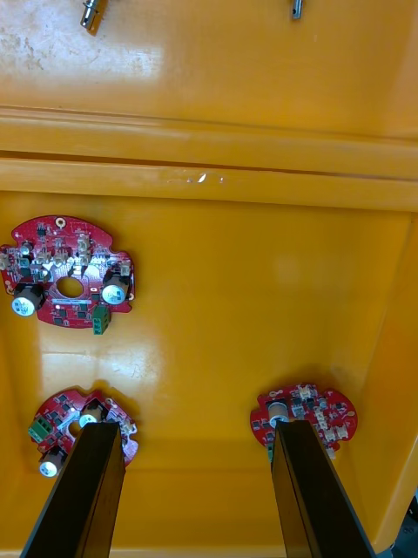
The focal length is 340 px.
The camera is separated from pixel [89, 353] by 27.1cm.
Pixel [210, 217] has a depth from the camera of 23.4cm.
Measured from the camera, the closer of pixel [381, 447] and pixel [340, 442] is pixel [381, 447].
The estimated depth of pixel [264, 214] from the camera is 23.5cm.
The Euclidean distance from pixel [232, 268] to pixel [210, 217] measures 4.1cm.
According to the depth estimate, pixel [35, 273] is 23.3cm from the camera.
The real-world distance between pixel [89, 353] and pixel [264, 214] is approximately 17.2cm.
